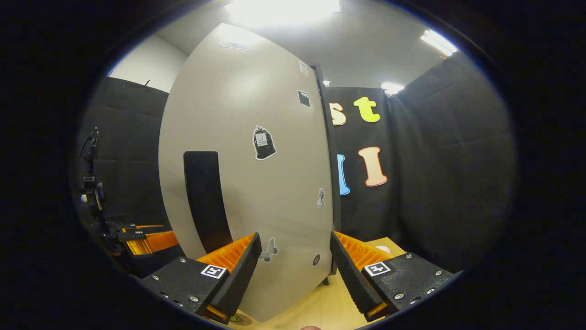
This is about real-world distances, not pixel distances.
As the crow flies, point (368, 157) to point (349, 232) is 590 mm.
The vector from point (283, 200) to point (378, 129) has a length of 1071 mm.
The estimated depth of point (366, 85) from the camera is 1107 mm.
